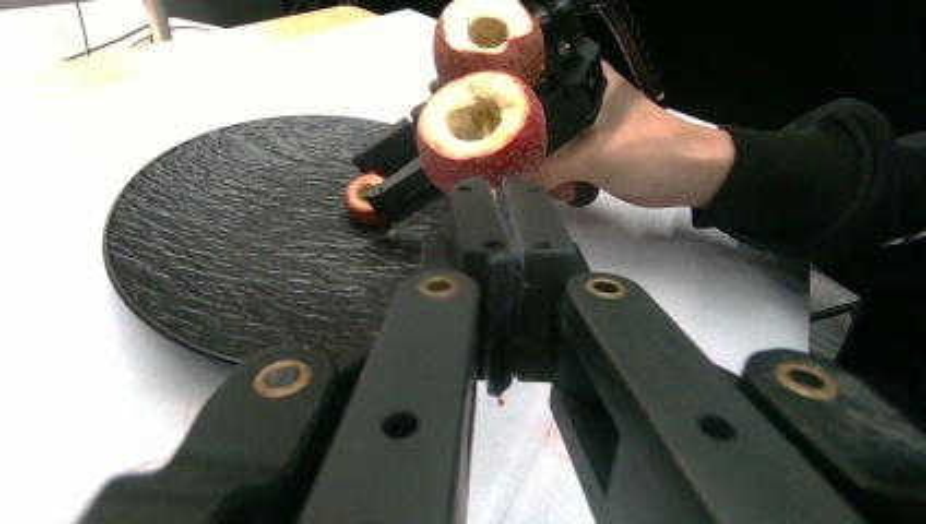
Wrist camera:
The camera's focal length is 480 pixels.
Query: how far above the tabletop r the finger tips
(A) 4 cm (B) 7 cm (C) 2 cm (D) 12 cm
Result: D
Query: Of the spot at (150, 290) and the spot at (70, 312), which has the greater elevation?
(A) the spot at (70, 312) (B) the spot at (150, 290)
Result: B
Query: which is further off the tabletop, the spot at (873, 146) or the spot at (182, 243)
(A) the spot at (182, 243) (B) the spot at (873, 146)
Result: B
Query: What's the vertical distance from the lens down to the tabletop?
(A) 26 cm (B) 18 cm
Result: B
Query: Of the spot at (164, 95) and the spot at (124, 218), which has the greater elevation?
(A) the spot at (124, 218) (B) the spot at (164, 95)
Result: A
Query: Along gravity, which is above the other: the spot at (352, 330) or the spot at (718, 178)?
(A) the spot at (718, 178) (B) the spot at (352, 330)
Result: A
